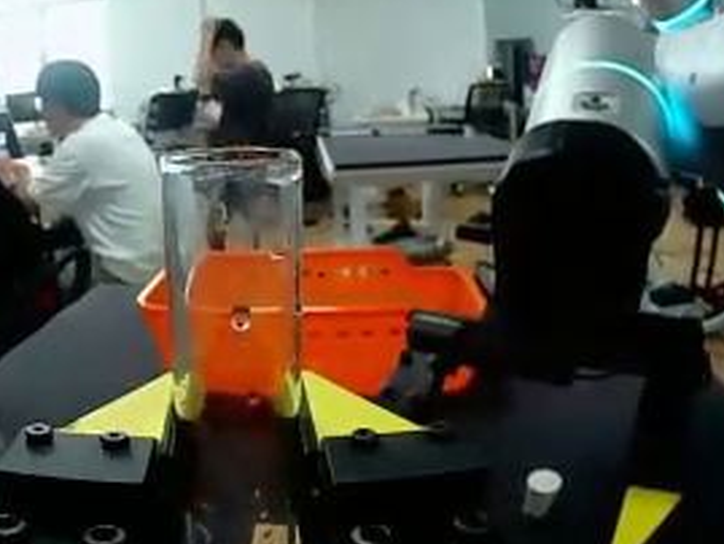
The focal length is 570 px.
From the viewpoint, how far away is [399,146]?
2.16 metres

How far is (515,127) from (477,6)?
120.8 centimetres

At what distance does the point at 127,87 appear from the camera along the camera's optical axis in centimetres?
486.8

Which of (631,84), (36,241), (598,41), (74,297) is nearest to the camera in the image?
(631,84)

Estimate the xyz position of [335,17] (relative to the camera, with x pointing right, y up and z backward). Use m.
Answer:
(-0.185, 2.272, -4.794)

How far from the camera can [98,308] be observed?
652mm

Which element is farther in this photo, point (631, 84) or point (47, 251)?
point (47, 251)

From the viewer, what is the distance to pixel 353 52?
4.90 meters

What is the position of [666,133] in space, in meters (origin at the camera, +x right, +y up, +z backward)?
(0.188, 0.072, -0.305)

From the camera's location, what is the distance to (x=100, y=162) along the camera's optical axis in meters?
1.62

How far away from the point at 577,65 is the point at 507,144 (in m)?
1.86

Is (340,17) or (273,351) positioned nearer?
(273,351)

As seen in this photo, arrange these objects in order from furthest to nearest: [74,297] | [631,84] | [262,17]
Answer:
[262,17], [74,297], [631,84]

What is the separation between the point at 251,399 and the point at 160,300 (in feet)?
1.39

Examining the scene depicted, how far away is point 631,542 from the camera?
16.1cm

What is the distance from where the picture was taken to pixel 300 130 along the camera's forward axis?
107.03 inches

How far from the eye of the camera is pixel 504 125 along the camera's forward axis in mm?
4751

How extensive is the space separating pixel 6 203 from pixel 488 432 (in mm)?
1082

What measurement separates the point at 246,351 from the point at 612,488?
356mm

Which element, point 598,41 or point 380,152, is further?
point 380,152

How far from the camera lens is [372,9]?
479.5cm

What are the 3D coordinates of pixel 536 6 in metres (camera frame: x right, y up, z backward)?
(1.779, 2.400, -4.876)

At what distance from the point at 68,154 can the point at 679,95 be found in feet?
5.58
